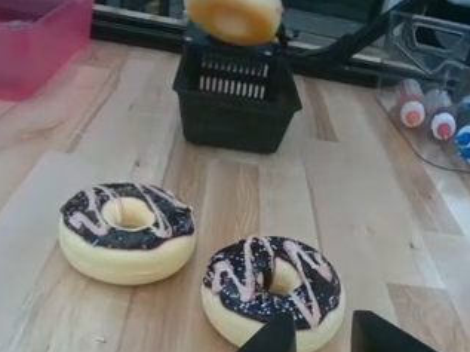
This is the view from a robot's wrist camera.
With the camera unmoved, the horizontal direction the donut at 128,227 must move in to be centred is right.
Given the location of the donut at 128,227, the move that brings the small black basket at 254,73 there in camera terms is 62 millimeters left, 186 millimeters down and 250 millimeters back.
